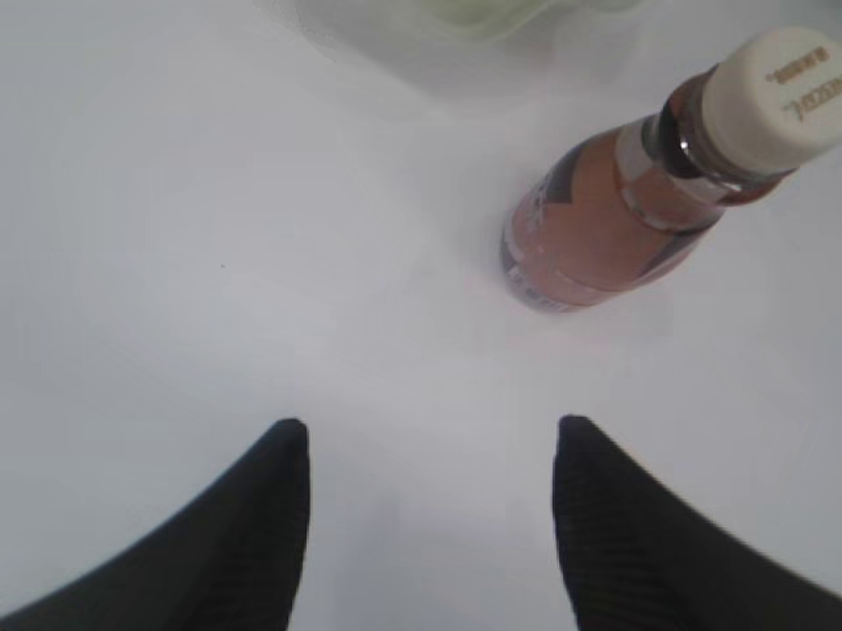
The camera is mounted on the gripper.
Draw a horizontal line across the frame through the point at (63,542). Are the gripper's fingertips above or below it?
Above
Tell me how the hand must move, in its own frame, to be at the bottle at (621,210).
Right by 0.058 m / up by 0.026 m / forward by 0.092 m
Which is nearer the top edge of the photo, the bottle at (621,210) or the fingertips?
The bottle at (621,210)
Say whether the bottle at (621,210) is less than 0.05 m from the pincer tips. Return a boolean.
False
